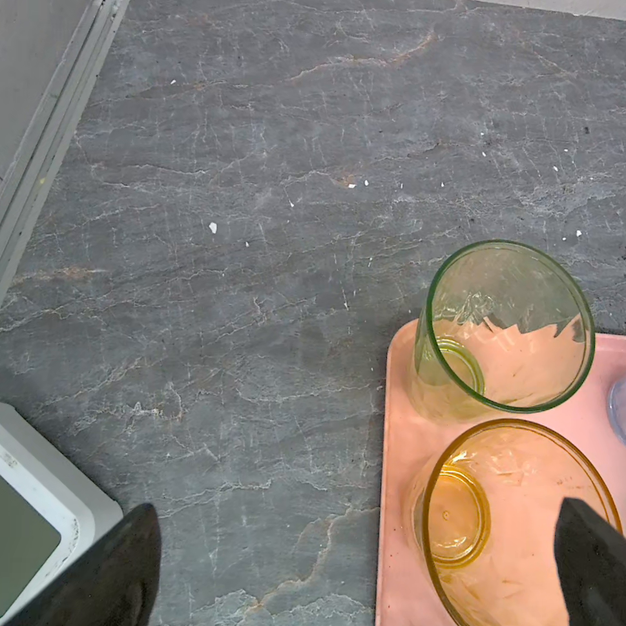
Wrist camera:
Operator: How big is the sideways gap from the hand to the salmon-pink tray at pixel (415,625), and which way, in centimetres? Digits only. Positive means right.
Robot: 3.6
Operator: camera image wise should i go up or down to be aiming at the salmon-pink tray
Robot: down
Operator: Please estimate how far the salmon-pink tray lies ahead of the gripper tips along its pointing axis. [centimetres] Digits only.
Robot: 9.5
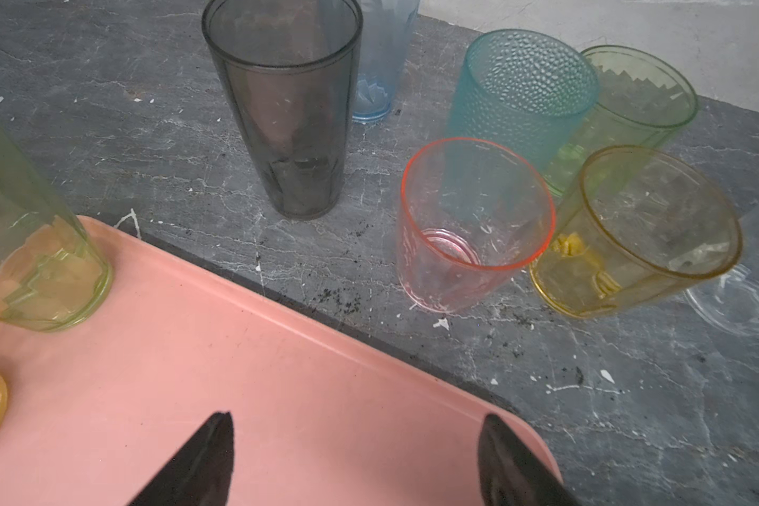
Operator: How big is the sideways gap from the hand to the salmon-pink tray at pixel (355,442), and which way, in centimetres? Digits only. Positive means right.
Robot: 0.2
Operator: camera image wise should i go up or down to be aiming at the salmon-pink tray
Robot: down
Operator: Please estimate how far the salmon-pink tray lies ahead of the gripper tips along its pointing axis. [centimetres] Digits only.
Robot: 7.1
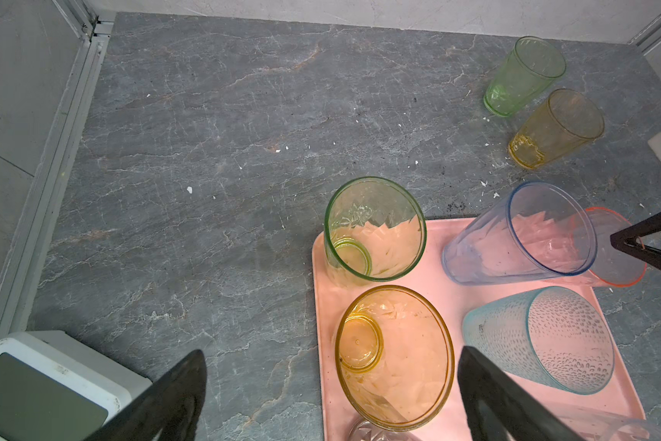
Operator: How big is the sideways gap from the hand to the salmon-pink tray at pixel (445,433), and which way, in centimetres? Digits only. Count right as positive.
Robot: 12.5
Operator: camera image wise should i go up or down to be aiming at the salmon-pink tray
Robot: down
Operator: Please estimate how far the salmon-pink tray lies ahead of the gripper tips along its pointing axis. [centimetres] Digits only.
Robot: 9.2
